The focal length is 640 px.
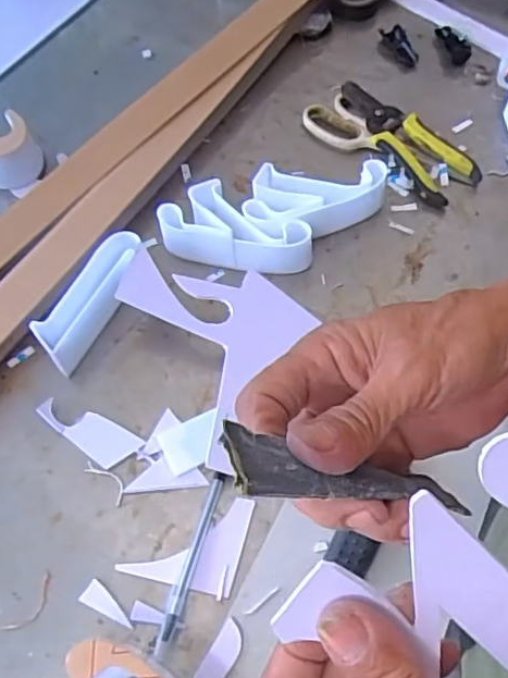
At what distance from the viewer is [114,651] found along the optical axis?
0.393 metres

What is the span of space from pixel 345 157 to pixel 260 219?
0.152 meters

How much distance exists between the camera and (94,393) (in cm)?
53.5

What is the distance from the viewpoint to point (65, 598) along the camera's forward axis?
0.454 metres

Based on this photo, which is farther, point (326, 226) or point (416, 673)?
point (326, 226)

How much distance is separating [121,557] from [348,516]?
10.69 inches

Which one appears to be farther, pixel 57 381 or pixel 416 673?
pixel 57 381

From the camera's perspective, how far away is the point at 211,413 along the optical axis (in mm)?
514

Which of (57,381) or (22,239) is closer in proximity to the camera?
(57,381)

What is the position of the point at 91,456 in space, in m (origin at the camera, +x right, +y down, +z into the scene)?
(-0.126, 0.092, 0.505)

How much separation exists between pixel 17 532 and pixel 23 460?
0.055m

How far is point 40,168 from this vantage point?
67.3 centimetres

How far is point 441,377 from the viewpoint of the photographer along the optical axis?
0.247m

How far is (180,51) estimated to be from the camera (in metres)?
0.765

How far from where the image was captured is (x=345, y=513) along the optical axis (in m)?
0.245

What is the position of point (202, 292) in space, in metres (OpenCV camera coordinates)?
(-0.043, -0.039, 0.544)

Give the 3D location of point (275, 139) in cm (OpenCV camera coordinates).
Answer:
(2.3, -20.7, 67.2)

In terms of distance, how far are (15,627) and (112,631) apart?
0.223 ft

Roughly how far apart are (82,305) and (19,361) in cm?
7.7

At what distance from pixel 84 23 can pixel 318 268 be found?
42.3 centimetres

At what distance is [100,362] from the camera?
552 millimetres

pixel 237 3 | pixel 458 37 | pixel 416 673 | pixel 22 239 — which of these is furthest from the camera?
pixel 237 3

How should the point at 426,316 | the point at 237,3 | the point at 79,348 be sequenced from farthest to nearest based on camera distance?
1. the point at 237,3
2. the point at 79,348
3. the point at 426,316
